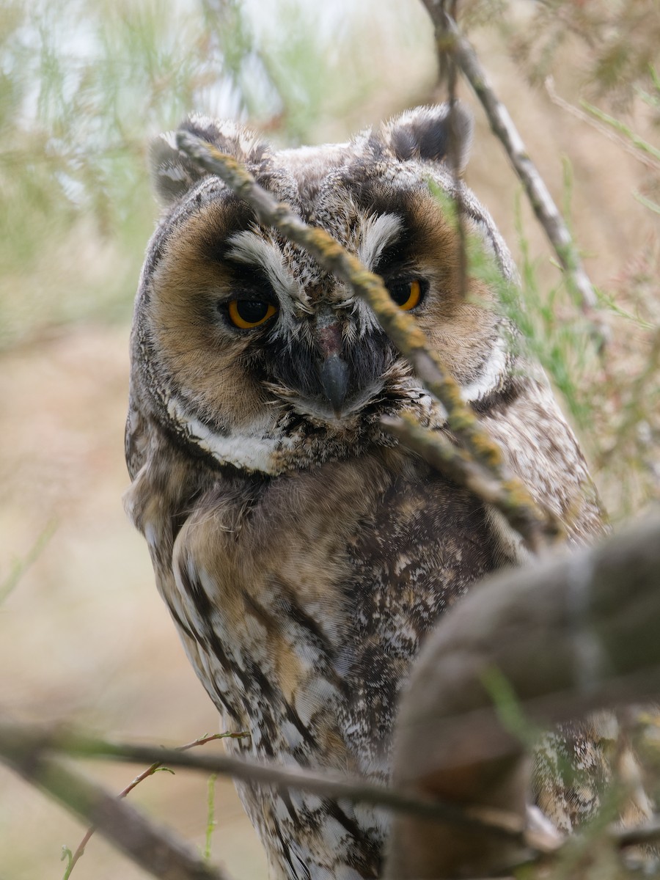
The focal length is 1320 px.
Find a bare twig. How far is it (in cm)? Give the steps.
Pixel: (384, 314)
Edge pixels: (180, 131), (554, 532)
Size in the image = √((554 - 180)² + (532 - 131)²) = 548 px
Real size ≈ 14.5 cm
Depth = focal length · real size / size in the image = 1320 · 14.5 / 548 = 34.9 cm
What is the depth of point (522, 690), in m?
0.299
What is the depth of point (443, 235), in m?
0.464
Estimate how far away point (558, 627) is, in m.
0.293
